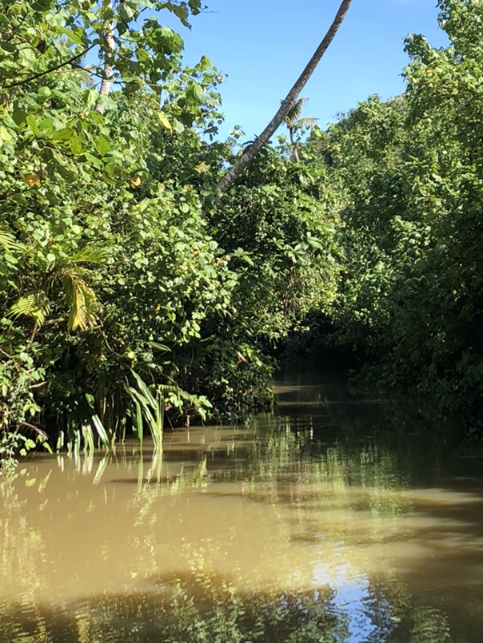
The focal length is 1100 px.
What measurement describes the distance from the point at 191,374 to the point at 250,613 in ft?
39.5

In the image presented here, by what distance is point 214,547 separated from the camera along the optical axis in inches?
346

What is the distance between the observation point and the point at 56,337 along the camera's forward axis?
47.1 ft

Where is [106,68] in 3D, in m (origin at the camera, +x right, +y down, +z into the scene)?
(-0.75, -1.40, 5.99)

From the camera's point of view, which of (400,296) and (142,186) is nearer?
(142,186)

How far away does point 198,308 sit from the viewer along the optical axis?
51.7 feet

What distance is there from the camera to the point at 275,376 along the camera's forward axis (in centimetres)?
3611

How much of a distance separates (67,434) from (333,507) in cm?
661

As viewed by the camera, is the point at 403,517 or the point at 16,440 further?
the point at 16,440

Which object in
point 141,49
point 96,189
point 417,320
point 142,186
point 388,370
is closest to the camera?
point 141,49

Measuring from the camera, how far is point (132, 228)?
45.0ft

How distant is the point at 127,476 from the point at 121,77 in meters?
7.58

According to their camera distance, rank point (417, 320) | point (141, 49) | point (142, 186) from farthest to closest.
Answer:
point (417, 320)
point (142, 186)
point (141, 49)

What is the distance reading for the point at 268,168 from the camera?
18.9 metres

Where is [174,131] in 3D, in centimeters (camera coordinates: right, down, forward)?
(-50, -144, 819)

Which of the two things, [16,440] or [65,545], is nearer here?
[65,545]

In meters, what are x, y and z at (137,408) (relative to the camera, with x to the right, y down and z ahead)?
(-1.42, 1.17, 15.28)

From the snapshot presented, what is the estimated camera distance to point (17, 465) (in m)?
14.0

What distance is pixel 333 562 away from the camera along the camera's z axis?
26.5 feet

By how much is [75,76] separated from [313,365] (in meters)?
32.2

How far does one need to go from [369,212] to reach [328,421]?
31.5 ft

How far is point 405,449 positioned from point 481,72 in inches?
207

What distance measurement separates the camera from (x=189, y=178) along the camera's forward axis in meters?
17.8
